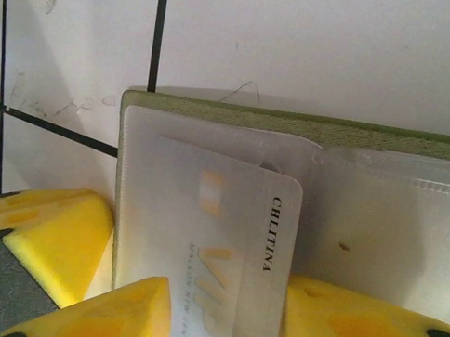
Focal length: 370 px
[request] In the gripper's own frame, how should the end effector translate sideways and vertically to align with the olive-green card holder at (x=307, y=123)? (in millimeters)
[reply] The sideways and vertical offset from the gripper's axis to the olive-green card holder at (x=307, y=123) is 21 millimeters right and 40 millimeters up.
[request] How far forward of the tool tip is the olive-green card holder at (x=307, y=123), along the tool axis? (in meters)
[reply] The olive-green card holder at (x=307, y=123) is 0.017 meters ahead.
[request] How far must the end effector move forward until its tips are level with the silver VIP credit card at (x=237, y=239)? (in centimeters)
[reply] Looks like 0.8 centimeters.
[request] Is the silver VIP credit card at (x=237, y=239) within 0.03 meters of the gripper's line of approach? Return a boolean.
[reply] True
